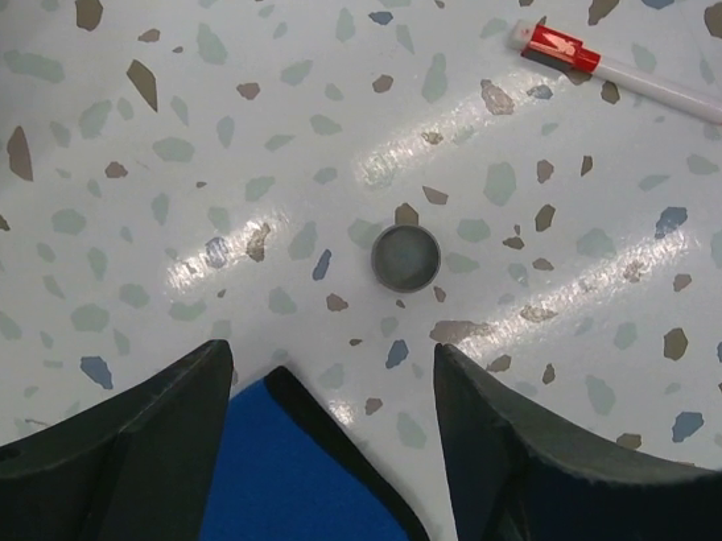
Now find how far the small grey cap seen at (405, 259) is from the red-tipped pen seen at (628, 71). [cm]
13.7 centimeters
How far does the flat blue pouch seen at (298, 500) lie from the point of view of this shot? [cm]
26.0 centimeters
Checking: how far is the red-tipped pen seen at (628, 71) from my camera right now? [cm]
24.0 centimeters
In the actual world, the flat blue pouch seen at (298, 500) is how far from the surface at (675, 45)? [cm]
28.9 centimeters
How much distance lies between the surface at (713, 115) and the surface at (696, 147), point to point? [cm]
1.5 centimeters
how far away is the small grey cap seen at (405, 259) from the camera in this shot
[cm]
25.2 centimeters
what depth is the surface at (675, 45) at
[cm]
24.3 centimeters
